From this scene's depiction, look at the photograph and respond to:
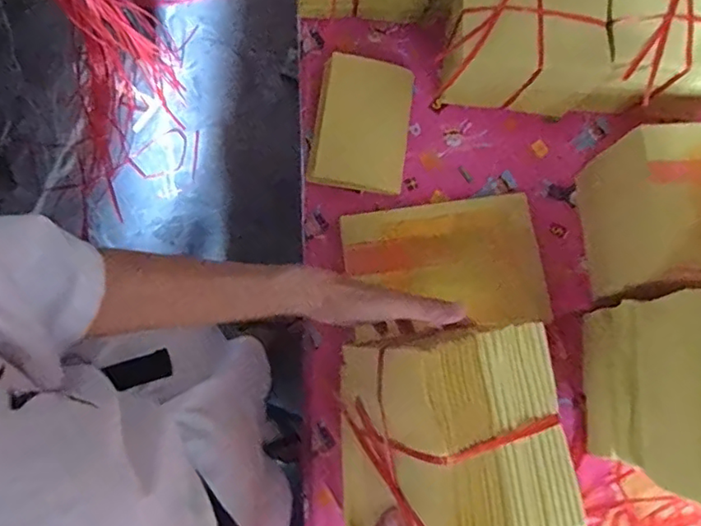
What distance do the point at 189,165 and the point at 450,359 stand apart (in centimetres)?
118.5

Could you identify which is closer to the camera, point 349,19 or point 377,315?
point 377,315

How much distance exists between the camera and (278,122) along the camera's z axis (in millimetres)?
1469

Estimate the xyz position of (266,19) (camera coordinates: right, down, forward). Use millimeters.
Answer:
(-232, -676, 1512)

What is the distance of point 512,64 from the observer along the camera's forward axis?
0.655 meters

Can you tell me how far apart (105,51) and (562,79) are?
1203 mm

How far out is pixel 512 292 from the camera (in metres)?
0.684

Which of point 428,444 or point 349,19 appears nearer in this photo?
point 428,444

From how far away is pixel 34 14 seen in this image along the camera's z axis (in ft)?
4.776

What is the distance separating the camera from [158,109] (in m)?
1.466

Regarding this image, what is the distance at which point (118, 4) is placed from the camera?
1.211 meters

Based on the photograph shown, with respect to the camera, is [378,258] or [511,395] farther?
[378,258]

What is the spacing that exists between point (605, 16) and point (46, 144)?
4.481 ft

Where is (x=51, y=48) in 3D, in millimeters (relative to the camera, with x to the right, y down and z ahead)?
(-816, -584, 1471)

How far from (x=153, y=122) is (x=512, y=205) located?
110.0cm

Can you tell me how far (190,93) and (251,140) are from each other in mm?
219

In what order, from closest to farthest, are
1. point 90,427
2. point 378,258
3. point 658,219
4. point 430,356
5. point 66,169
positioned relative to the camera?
1. point 90,427
2. point 430,356
3. point 658,219
4. point 378,258
5. point 66,169

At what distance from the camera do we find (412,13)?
71.2cm

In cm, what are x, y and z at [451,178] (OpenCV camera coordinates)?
(12.7, -10.9, 71.7)

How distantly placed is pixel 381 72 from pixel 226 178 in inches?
33.36

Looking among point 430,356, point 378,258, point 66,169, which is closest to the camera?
point 430,356

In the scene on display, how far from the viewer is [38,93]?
144.5cm

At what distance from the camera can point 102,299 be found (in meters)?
0.395
